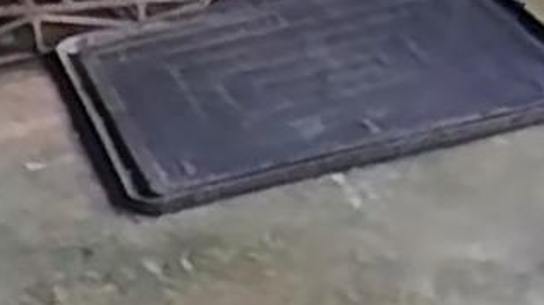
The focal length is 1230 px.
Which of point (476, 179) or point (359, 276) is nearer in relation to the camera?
point (359, 276)

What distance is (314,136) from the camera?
1.749 meters

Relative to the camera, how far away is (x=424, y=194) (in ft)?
5.371

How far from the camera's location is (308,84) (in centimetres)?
186.0

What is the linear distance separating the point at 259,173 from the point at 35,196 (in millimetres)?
301

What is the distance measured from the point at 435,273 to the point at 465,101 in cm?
39.6

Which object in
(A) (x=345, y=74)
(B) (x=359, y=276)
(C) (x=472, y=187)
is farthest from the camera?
(A) (x=345, y=74)

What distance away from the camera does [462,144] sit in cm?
173.9

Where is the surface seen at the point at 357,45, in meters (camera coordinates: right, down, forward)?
(0.134, -0.168, 1.947)

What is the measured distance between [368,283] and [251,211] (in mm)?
207

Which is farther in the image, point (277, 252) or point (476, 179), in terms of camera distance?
point (476, 179)

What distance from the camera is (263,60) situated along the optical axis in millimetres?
1913

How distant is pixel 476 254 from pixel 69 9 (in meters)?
0.821

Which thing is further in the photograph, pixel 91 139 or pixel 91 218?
pixel 91 139

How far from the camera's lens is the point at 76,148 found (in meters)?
1.713

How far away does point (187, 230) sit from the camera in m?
1.536

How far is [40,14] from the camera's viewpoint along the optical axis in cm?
196.0

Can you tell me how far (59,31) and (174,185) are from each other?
0.471 metres

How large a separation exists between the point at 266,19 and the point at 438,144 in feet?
1.420

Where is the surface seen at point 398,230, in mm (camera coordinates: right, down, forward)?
(159, 98, 1553)

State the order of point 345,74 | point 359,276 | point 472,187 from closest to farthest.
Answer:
1. point 359,276
2. point 472,187
3. point 345,74

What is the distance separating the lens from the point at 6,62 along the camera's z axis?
6.430 ft

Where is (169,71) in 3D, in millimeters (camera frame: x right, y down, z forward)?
(-159, -125, 1890)
